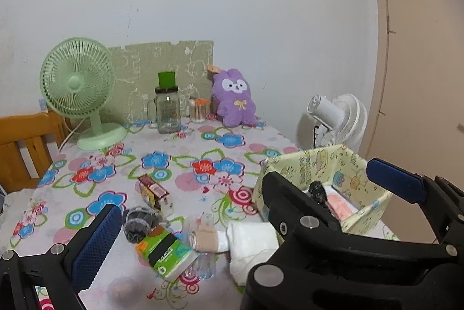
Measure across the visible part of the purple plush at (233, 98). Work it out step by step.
Physical size ≈ 11.3 cm
Edges: (218, 102), (250, 94)
Size in the image = √((250 − 218)² + (102 − 94)²) = 33 px
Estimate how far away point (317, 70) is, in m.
0.815
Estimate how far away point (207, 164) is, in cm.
46.8
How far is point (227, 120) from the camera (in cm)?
65.3
